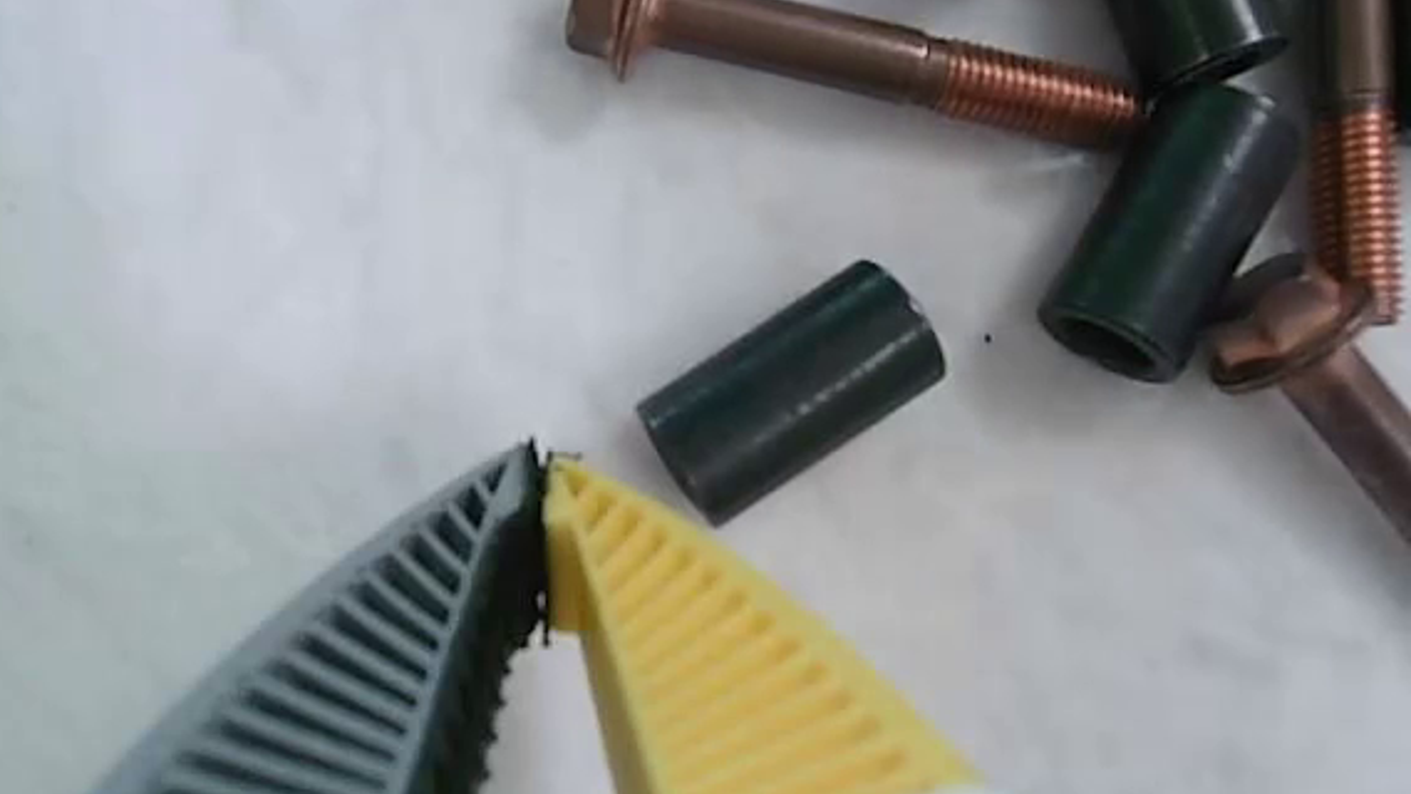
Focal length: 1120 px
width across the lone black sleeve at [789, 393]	1.8 cm
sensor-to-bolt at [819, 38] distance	14.7 cm
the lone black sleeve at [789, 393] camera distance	14.1 cm
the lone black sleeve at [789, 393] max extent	3.8 cm
